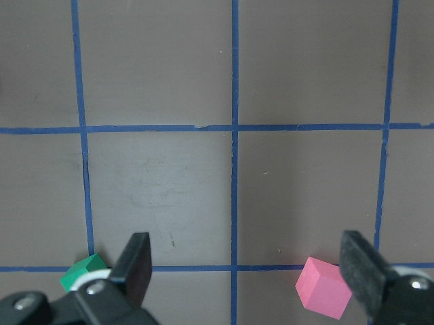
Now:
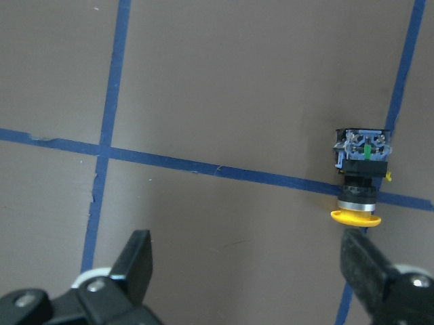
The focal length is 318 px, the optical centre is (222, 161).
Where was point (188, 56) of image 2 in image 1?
[273, 68]
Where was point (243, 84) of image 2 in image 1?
[304, 77]
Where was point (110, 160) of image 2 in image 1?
[238, 131]
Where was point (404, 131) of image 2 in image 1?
[397, 87]
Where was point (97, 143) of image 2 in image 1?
[231, 124]
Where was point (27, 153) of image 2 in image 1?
[194, 136]
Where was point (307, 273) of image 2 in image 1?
[356, 176]
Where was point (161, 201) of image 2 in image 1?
[269, 149]
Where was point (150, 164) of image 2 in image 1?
[260, 130]
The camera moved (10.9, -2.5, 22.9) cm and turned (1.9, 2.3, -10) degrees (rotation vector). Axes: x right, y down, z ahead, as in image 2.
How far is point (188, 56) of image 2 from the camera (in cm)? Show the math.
In image 1: (273, 68)
Lens distortion: small
Without the rotation = (273, 68) rotated by (-1.9, -2.3, 10) degrees = (274, 89)
Disparity in x = 274 − 188 = 86 px
Pixels from centre = 274 − 222 = 52 px
Depth = (focal length × move right − pixels from centre × move ahead) ÷ disparity = (318 × 10.9 − 52 × 22.9) ÷ 86 = (3466.2 − 1190.8) ÷ 86 = 2275.4 ÷ 86 = 26.5 cm
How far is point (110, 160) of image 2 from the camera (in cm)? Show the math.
In image 1: (238, 131)
Lens distortion: small
Without the rotation = (238, 131) rotated by (-1.9, -2.3, 10) degrees = (229, 144)
Disparity in x = 229 − 110 = 119 px
Pixels from centre = 229 − 222 = 7 px
Depth = (focal length × move right − pixels from centre × move ahead) ÷ disparity = (318 × 10.9 − 7 × 22.9) ÷ 119 = (3466.2 − 160.3) ÷ 119 = 3305.9 ÷ 119 = 27.8 cm
